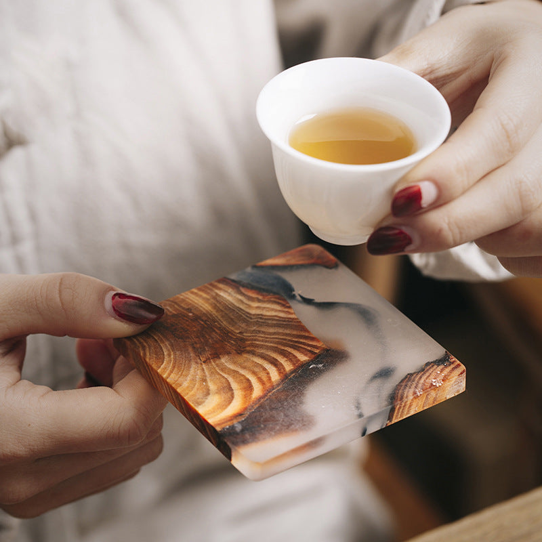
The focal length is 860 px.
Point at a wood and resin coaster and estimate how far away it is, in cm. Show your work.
Position in the image: (290, 361)
Opposite edges: (117, 347), (464, 369)
Size in pixels = √((464 - 117)² + (369 - 347)²) = 348 px
Physical size ≈ 12.1 cm
Distance from the camera = focal length · physical size / size in pixels = 860 · 12.1 / 348 = 29.9 cm
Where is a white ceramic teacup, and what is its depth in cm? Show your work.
Position in the image: (347, 183)
Opposite edges: (309, 225), (381, 61)
Size in pixels = √((381 - 309)² + (225 - 61)²) = 179 px
Physical size ≈ 6.0 cm
Distance from the camera = focal length · physical size / size in pixels = 860 · 6.0 / 179 = 28.8 cm
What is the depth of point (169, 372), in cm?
29.4
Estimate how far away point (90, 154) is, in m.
0.39
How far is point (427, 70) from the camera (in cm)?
33.2
